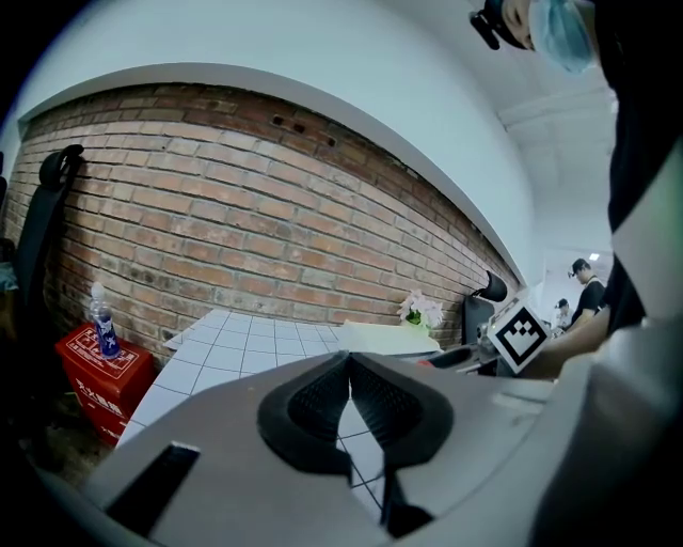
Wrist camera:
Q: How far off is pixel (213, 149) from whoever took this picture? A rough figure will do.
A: 333 mm
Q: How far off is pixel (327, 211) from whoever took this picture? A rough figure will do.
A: 503 mm
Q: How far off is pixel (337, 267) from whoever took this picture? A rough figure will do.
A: 544 mm
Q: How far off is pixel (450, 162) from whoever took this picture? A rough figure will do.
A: 514 mm
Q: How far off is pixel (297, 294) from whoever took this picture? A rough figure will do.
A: 502 mm
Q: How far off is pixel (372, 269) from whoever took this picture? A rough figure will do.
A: 601 mm
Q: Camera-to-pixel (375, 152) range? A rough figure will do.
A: 536 mm
